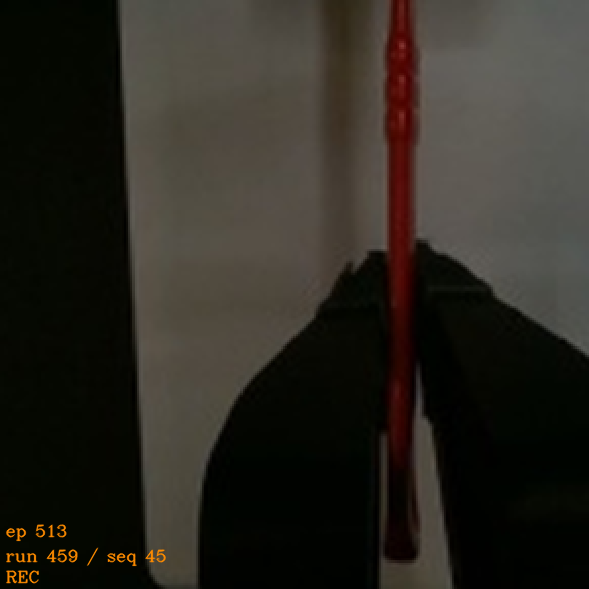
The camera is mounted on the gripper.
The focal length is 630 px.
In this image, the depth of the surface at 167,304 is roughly 0.214 metres.
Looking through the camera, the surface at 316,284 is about 0.199 metres away.
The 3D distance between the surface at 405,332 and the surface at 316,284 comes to 0.086 metres.
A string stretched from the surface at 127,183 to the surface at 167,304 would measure 0.033 metres.
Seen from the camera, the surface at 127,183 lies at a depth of 0.213 metres.
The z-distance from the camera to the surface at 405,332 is 0.114 metres.
